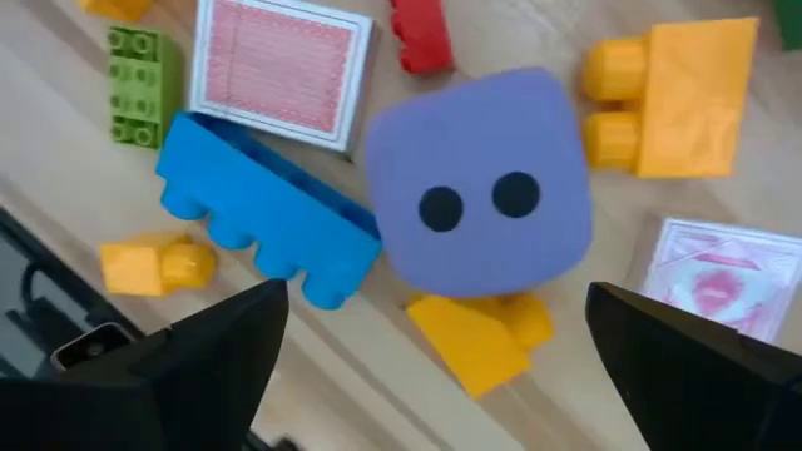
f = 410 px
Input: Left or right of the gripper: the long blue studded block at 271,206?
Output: left
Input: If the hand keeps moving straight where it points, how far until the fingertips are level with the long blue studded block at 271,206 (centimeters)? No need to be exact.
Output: approx. 11 cm
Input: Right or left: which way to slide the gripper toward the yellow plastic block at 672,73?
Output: right
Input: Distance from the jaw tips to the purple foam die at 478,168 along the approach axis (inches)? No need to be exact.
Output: approx. 2 in
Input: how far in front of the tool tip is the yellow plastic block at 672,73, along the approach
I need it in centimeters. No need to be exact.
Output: approx. 8 cm
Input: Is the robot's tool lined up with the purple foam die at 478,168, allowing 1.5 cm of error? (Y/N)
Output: N
